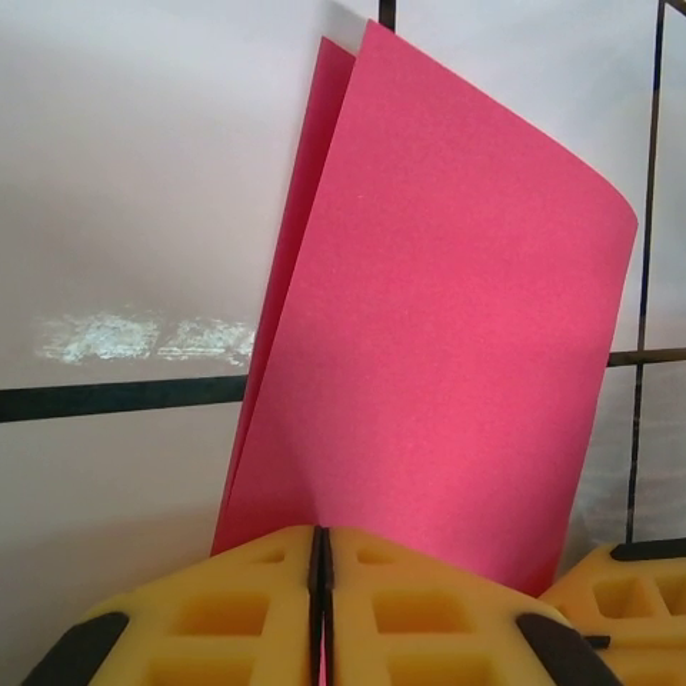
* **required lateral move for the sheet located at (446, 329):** right
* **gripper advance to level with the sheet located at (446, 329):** 1.2 in
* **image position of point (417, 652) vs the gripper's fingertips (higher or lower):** lower
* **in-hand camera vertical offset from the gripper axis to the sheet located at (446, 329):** up: 1.0 in
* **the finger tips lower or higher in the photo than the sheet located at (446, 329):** lower
